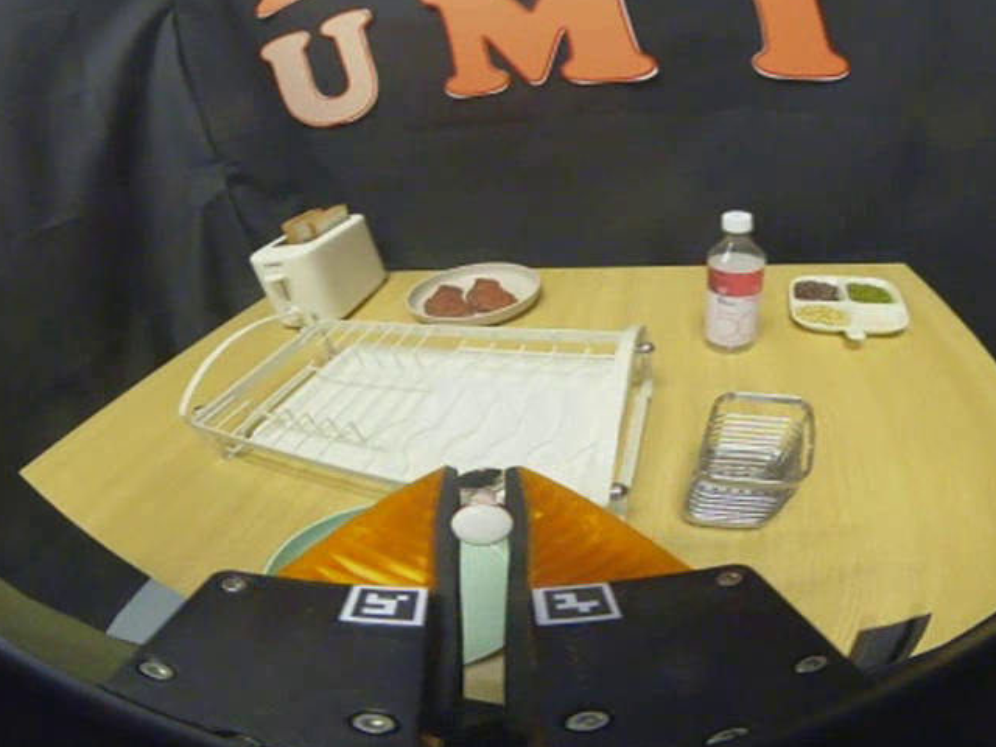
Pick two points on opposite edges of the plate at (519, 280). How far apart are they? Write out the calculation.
Actual span ≈ 19.5 cm
Edges: (410, 293), (539, 293)
Span in pixels = 539 − 410 = 129 px
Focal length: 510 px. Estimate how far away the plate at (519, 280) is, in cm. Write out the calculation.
Distance from the camera = focal length × actual span / span in pixels = 510 × 19.5 / 129 = 77.1 cm
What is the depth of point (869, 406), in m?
0.36
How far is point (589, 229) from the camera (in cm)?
76.1
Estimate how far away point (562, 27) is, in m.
0.62
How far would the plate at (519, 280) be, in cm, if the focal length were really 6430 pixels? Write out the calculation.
Distance from the camera = focal length × actual span / span in pixels = 6430 × 19.5 / 129 = 972.0 cm
